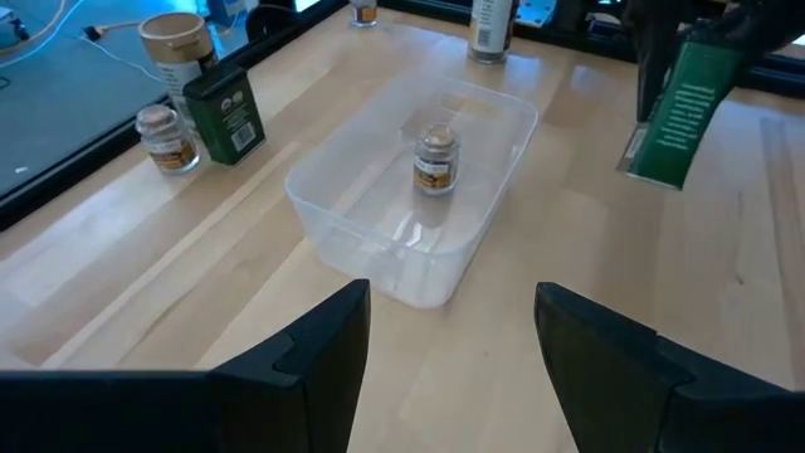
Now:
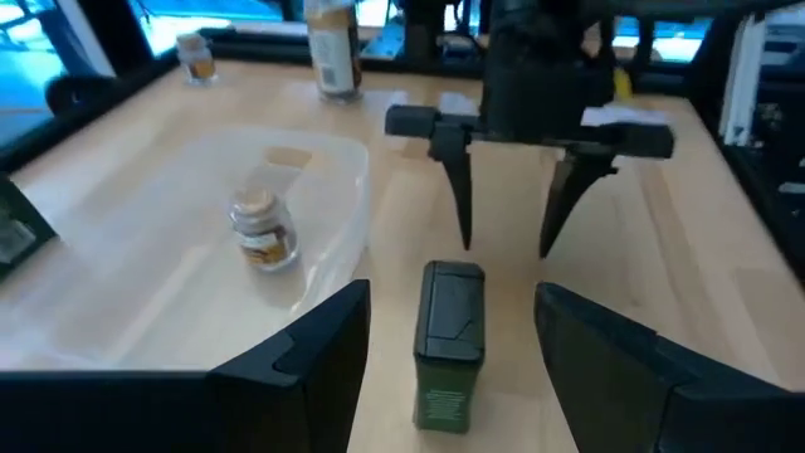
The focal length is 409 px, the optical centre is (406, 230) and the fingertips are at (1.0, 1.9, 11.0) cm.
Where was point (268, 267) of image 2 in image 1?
[432, 191]
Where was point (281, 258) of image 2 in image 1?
[444, 185]
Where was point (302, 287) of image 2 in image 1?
[448, 213]
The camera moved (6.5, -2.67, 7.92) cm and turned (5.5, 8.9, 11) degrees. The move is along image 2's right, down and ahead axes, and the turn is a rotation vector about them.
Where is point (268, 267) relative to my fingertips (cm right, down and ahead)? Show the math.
In image 1: (432, 191)
Lens distortion: small
Without the rotation = (432, 191) rotated by (-5.5, -8.9, -11) degrees = (365, 232)
Disparity in x = 365 − 268 = 97 px
Pixels from centre = 365 − 406 = -41 px
Depth = (focal length × move right − pixels from centre × move ahead) ÷ disparity = (409 × 6.5 − (-41) × 7.92) ÷ 97 = (2658.5 − (-324.72)) ÷ 97 = 2983.22 ÷ 97 = 30.8 cm
Right of the camera = (x − centre x) × depth ÷ focal length = (268 − 406) × 30.8 ÷ 409 = -10.4 cm
Down from the camera = (y − centre y) × depth ÷ focal length = (267 − 230) × 30.8 ÷ 409 = 2.8 cm
Offset = (right, down, depth) − fingertips = (-10.4, 2.8, 30.8) − (1.0, 1.9, 11.0) = (-11.4, 0.9, 19.8) cm
Between the fingers? no
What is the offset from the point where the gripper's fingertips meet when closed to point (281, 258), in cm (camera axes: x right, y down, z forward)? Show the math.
In image 1: (444, 185)
Lens distortion: small
Without the rotation = (444, 185) rotated by (-5.5, -8.9, -11) degrees = (375, 224)
Disparity in x = 375 − 281 = 94 px
Pixels from centre = 375 − 406 = -31 px
Depth = (focal length × move right − pixels from centre × move ahead) ÷ disparity = (409 × 6.5 − (-31) × 7.92) ÷ 94 = (2658.5 − (-245.52)) ÷ 94 = 2904.02 ÷ 94 = 30.9 cm
Right of the camera = (x − centre x) × depth ÷ focal length = (281 − 406) × 30.9 ÷ 409 = -9.4 cm
Down from the camera = (y − centre y) × depth ÷ focal length = (258 − 230) × 30.9 ÷ 409 = 2.1 cm
Offset = (right, down, depth) − fingertips = (-9.4, 2.1, 30.9) − (1.0, 1.9, 11.0) = (-10.4, 0.2, 19.9) cm
Between the fingers? no
